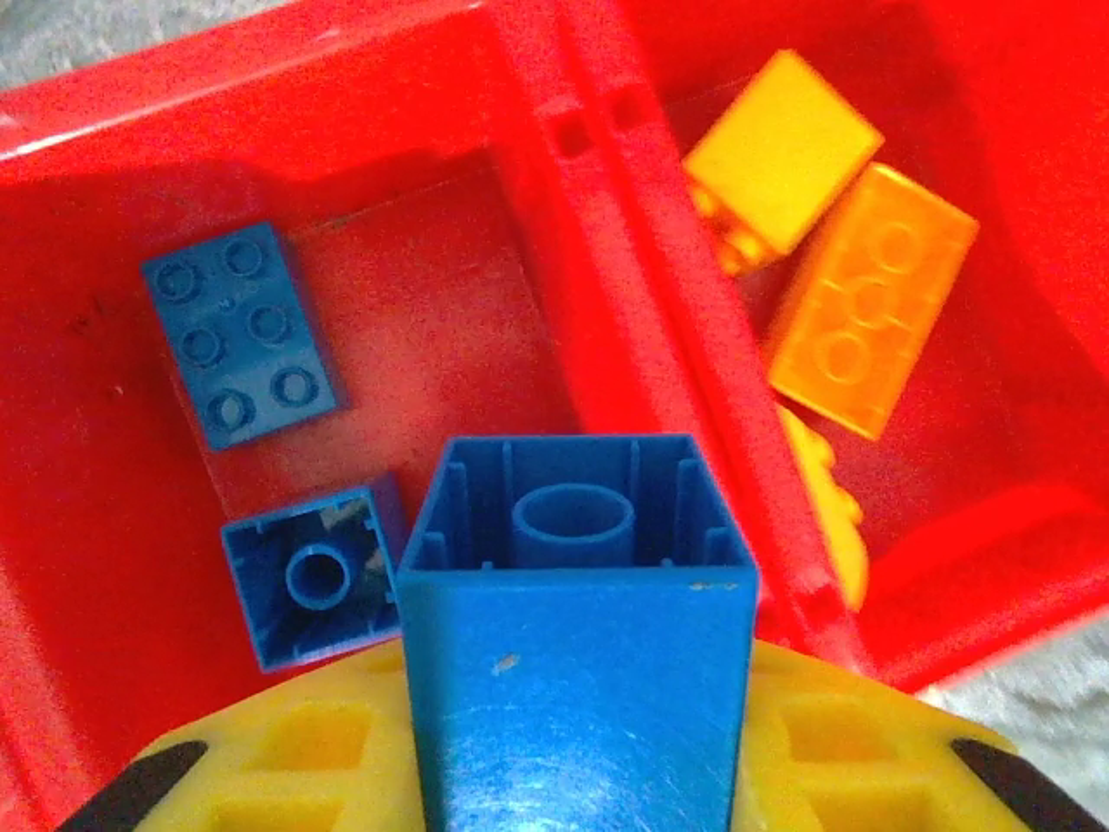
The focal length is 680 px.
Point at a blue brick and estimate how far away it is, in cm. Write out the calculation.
Position in the image: (579, 579)
Edge pixels: (404, 634), (751, 634)
Apparent size = 751 − 404 = 347 px
Physical size ≈ 2.9 cm
Distance = focal length × physical size ÷ apparent size = 680 × 2.9 ÷ 347 = 5.7 cm
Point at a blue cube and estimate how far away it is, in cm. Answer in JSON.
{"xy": [314, 564], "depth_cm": 14.8}
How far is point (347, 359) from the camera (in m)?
0.181
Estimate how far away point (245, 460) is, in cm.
17.9
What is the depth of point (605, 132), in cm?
11.1
